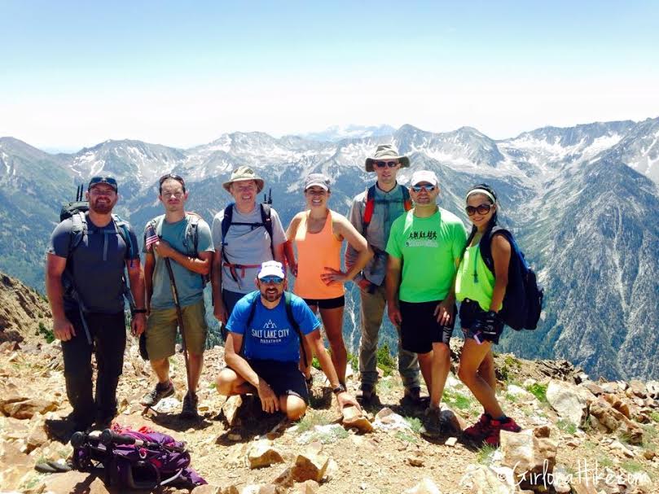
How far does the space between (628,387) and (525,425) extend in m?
7.06

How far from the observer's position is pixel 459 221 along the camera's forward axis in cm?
775

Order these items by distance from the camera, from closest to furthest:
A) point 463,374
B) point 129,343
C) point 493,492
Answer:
point 493,492, point 463,374, point 129,343

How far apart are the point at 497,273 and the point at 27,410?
892 centimetres

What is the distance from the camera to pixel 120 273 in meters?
7.81

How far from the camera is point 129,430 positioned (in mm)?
6281

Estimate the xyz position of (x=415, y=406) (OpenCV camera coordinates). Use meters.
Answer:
(1.80, 3.37, 9.39)

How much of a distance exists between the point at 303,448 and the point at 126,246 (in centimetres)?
456

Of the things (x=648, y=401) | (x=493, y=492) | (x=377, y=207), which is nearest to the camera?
(x=493, y=492)

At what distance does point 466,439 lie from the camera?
7.80 metres

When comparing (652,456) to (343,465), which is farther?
(652,456)

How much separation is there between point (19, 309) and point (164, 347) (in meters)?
32.0

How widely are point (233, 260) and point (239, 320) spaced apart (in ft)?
5.25

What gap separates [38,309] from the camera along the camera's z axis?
123 feet

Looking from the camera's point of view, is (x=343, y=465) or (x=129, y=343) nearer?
(x=343, y=465)

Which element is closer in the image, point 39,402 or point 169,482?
point 169,482

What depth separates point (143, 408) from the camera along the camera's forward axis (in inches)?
350

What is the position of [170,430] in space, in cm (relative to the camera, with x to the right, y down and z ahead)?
(-292, 337, 819)

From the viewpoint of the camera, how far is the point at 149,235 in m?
8.41

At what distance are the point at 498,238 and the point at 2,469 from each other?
7.90m

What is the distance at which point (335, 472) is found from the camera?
6207 mm

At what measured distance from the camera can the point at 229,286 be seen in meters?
8.96

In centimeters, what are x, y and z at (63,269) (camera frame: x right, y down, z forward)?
(-440, 38, 735)
